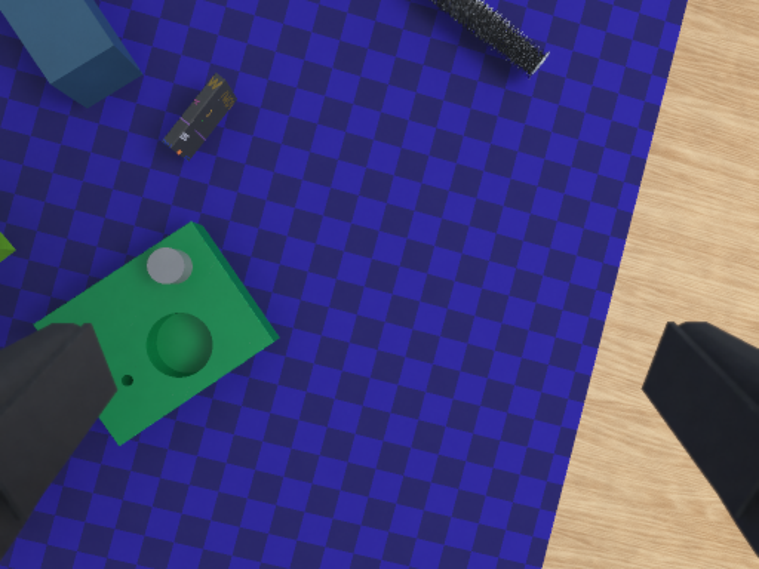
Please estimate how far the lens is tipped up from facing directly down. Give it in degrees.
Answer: 3
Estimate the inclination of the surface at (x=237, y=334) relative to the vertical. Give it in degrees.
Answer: 90
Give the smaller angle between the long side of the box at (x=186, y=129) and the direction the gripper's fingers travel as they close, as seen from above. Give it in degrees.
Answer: 53
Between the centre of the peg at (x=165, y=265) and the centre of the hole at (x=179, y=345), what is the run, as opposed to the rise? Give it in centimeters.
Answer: 5
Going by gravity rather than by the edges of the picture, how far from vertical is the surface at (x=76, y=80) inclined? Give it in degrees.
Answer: 0
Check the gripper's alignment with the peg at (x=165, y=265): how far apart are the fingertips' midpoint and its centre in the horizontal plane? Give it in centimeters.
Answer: 12
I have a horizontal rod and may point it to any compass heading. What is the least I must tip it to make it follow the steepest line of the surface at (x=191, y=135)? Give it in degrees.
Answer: 89
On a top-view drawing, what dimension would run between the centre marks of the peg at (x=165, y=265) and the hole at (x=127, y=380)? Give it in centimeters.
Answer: 8
